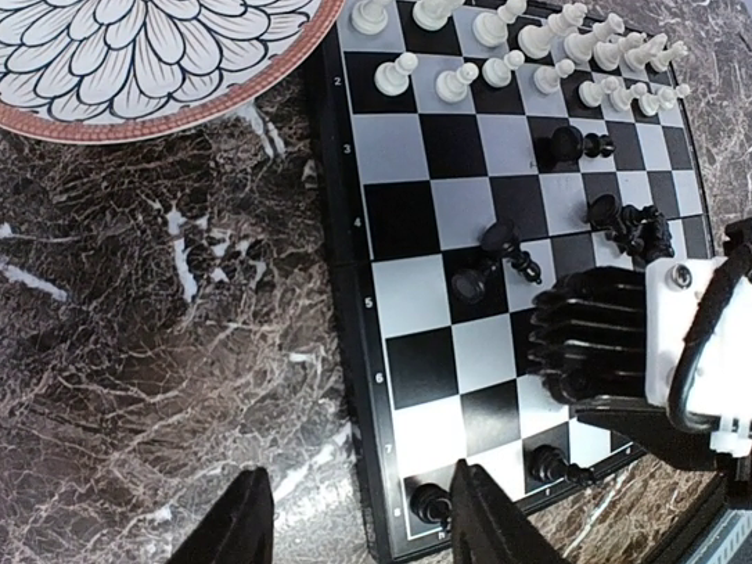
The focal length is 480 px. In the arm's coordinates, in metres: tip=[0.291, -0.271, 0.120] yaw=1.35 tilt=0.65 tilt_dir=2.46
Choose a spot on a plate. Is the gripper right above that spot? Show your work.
Plate: at (128, 0)
Where the gripper would land: (278, 403)
Error right in the picture ≈ -0.078 m
Error up in the picture ≈ 0.177 m
Picture right, in the arm's axes = (cos(yaw), sin(yaw)) = (cos(1.35), sin(1.35)) = (0.219, 0.976)
Picture up, in the arm's axes = (-sin(yaw), cos(yaw)) = (-0.976, 0.219)
Move = error right × picture right + error up × picture up = -0.078 × (0.219, 0.976) + 0.177 × (-0.976, 0.219) = (-0.190, -0.037) m
New position = tip + move = (0.291, -0.271) + (-0.190, -0.037) = (0.101, -0.308) m
Length of the move = √((-0.190)² + (-0.037)²) = 0.194 m
Lined up (within 0.02 m)? 0.194 ≥ 0.02, so no
